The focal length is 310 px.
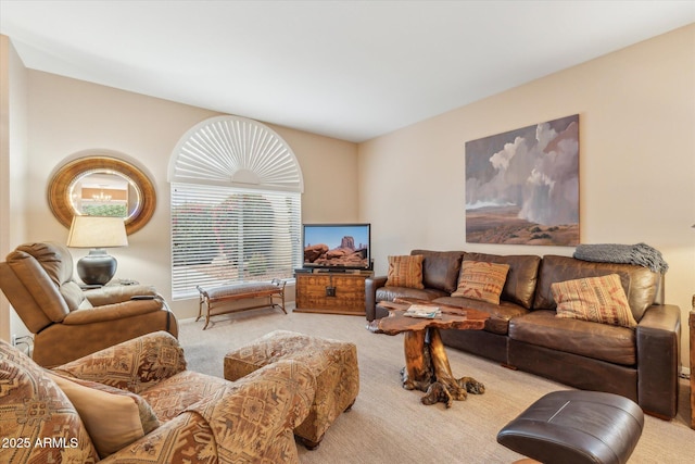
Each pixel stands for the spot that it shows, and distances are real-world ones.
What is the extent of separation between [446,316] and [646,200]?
2.13m

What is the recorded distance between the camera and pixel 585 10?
7.48ft

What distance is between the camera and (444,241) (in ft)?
14.2

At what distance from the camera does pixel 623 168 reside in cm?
281

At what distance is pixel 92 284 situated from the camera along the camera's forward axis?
120 inches

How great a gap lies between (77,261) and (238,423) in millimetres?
3275

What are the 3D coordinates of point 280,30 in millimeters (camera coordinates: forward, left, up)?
(2512, 549, 1653)

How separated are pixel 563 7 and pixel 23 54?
183 inches

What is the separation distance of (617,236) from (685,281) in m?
0.57

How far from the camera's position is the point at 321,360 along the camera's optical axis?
6.01 feet

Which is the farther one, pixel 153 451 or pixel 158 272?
pixel 158 272

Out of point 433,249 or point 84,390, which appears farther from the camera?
point 433,249

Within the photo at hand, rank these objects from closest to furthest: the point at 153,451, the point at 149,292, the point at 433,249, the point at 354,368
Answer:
the point at 153,451, the point at 354,368, the point at 149,292, the point at 433,249

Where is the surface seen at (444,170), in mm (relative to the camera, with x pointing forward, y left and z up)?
(4328, -1378, 877)

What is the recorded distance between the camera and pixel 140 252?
3721 millimetres

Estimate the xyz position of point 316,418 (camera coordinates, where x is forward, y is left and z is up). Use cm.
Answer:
(167, 17, -102)

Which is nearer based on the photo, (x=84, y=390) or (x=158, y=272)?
(x=84, y=390)

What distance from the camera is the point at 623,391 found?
2064 mm

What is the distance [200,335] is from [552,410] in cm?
344

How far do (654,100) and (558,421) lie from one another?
2.94m

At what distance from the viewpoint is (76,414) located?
0.75 m

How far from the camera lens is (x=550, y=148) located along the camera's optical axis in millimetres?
3252

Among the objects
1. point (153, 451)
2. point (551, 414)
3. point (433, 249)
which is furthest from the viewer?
point (433, 249)
